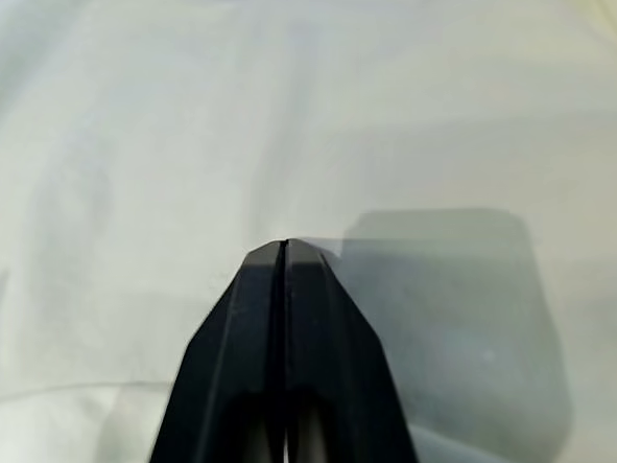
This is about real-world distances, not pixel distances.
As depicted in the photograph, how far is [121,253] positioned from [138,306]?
0.022 m

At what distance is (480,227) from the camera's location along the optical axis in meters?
0.095

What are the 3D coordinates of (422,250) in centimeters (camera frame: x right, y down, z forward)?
(3.5, 0.6, 9.6)

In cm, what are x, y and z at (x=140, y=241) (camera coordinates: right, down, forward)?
(-5.8, 0.4, 11.0)

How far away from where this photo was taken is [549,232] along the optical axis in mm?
91

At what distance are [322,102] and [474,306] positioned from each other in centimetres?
9.1

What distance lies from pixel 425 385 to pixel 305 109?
0.339ft

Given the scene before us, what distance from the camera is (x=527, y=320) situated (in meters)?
0.084

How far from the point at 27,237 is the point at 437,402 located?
0.147 metres

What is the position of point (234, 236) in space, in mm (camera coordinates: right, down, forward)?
(-25, 2, 106)

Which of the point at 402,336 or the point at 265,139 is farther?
the point at 265,139

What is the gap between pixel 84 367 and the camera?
0.093 metres

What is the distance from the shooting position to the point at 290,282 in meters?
0.070

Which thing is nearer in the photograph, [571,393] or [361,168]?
[571,393]

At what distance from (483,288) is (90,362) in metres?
0.117

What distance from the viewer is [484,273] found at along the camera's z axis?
0.297ft

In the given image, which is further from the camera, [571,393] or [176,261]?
[176,261]

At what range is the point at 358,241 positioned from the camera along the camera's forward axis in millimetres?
101

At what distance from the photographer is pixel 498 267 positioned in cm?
9.0

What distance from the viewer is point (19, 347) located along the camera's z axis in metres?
0.097
